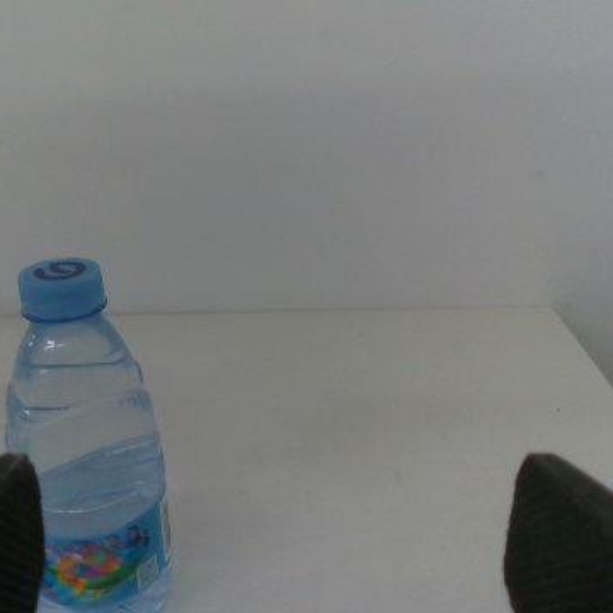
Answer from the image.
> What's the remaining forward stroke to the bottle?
~17.1 cm
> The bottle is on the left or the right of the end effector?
Left
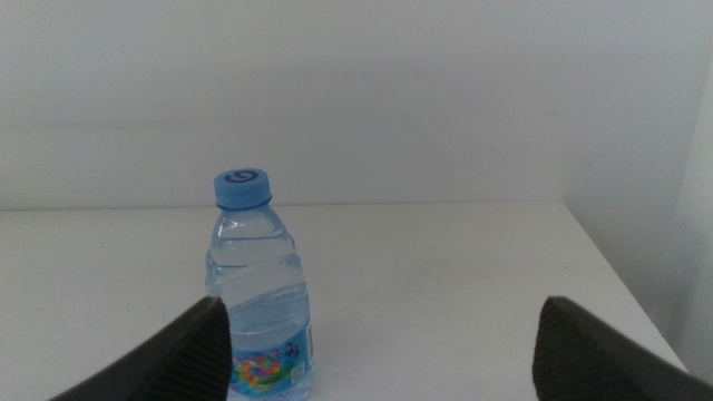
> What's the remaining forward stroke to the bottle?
~17.3 cm
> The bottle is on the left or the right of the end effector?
Left
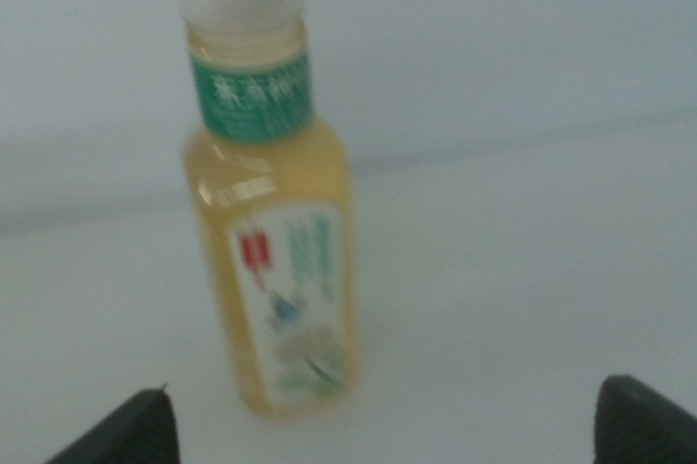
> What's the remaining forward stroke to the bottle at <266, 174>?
~13.6 cm
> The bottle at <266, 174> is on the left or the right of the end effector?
Left
